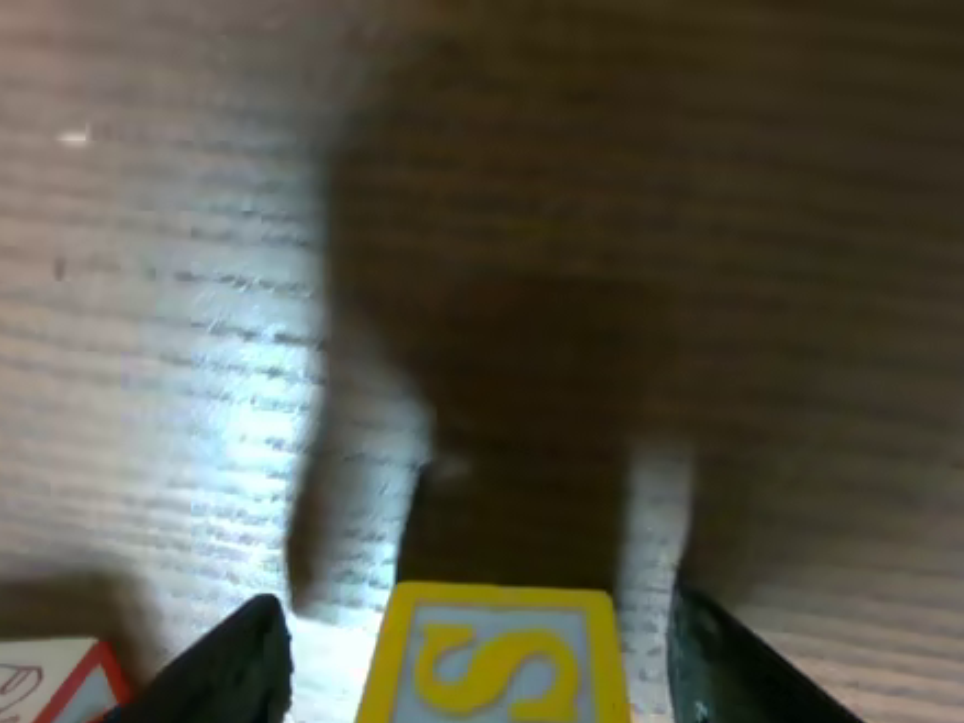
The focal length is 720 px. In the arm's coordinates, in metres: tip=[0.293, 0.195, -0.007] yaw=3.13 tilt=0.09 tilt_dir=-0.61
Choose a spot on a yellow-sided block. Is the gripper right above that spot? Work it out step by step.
Yellow-sided block: pixel (495, 704)
Going straight down, the gripper lands at: (464, 654)
Error right in the image ~ 0.005 m
Error up in the image ~ 0.007 m (measured parallel to the ground, though from here the point appears below the landing spot)
Image right, in the arm's axes = (cos(yaw), sin(yaw)) = (cos(3.13), sin(3.13)) = (-1.000, 0.012)
Image up, in the arm's axes = (-sin(yaw), cos(yaw)) = (-0.012, -1.000)
Move = error right * image right + error up * image up = 0.005 * (-1.000, 0.012) + 0.007 * (-0.012, -1.000) = (-0.005, -0.007) m
Target = tip + move = (0.293, 0.195) + (-0.005, -0.007) = (0.288, 0.188) m
Distance to move = sqrt((-0.005)**2 + (-0.007)**2) = 0.009 m
Lined up (within 0.02 m)? 0.009 < 0.02, so yes
